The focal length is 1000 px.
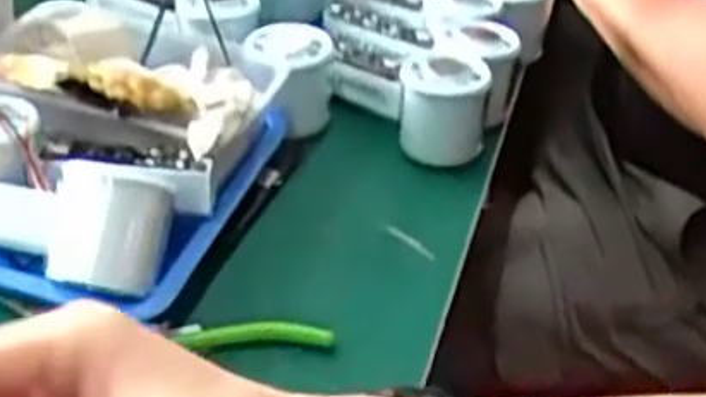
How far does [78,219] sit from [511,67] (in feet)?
1.16

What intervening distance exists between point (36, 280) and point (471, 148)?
317 millimetres

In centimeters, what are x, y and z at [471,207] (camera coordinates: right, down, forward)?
(7.6, 0.5, 65.6)

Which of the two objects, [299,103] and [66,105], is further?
[299,103]

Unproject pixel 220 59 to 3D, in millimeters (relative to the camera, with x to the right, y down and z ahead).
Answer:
(-85, -89, 638)

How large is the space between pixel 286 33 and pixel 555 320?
1.210 ft

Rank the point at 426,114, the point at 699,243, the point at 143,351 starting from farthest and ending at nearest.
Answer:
the point at 699,243
the point at 426,114
the point at 143,351

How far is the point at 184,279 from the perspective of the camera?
50.4 centimetres

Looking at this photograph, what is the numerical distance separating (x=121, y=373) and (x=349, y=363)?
0.751 ft

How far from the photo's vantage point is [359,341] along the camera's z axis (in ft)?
1.71

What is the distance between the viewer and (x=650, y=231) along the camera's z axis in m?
0.86

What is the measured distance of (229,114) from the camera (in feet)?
1.78

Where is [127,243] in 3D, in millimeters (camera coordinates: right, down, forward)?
(-114, 23, 501)

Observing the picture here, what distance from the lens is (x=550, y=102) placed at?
1.05 metres

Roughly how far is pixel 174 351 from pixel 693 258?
0.64 m

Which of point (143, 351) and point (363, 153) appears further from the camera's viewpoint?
point (363, 153)

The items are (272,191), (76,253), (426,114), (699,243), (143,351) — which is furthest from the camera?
(699,243)

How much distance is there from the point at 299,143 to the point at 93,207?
8.36 inches

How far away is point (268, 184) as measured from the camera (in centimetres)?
61.0

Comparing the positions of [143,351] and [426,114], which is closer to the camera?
[143,351]

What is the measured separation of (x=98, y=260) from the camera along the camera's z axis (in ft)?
1.64

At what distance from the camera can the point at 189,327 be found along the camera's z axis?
503 mm

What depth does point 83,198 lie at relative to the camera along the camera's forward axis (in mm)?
475
